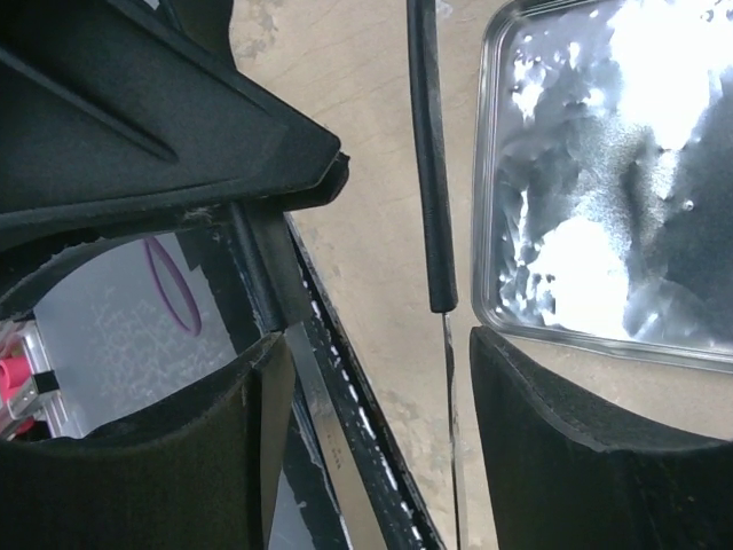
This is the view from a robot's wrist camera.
Q1. Say whether pixel <714, 400> is located less than 0.1 m from the camera that shot this. Format: JSON
A1. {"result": false}

Q2. Give me the depth of pixel <506, 254>. Report lengths in m. Round it. Format: JSON
A2. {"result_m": 0.29}

Q3. How far is pixel <298, 102> to pixel <243, 508>? Report lengths in m. Round it. Format: JSON
A3. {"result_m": 0.34}

Q4. Could you tell me how far apart pixel <714, 400> and pixel <506, 254> really are? Report lengths in m. Round it. Format: JSON
A4. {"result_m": 0.13}

Q5. Which lies at the greater depth: pixel <243, 462> or pixel <298, 102>? Format: JSON
A5. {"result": "pixel <298, 102>"}

Q6. Which of pixel <192, 164> and pixel <243, 508> is at the greater distance from the camera? Format: JSON
A6. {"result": "pixel <192, 164>"}

Q7. In this picture, how far from the camera is pixel <305, 486>? Report lengths in m. Round it. Format: JSON
A7. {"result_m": 0.42}

